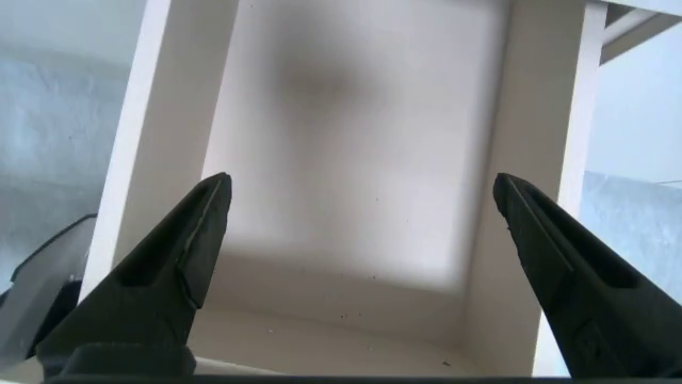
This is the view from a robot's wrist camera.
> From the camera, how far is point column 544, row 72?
~0.291 meters
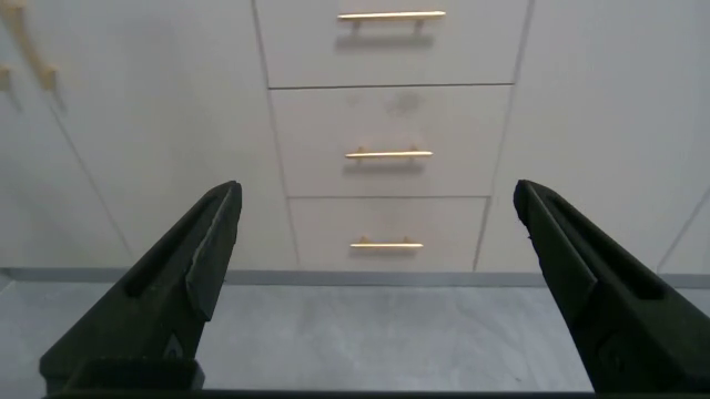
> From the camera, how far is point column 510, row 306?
~0.806 meters
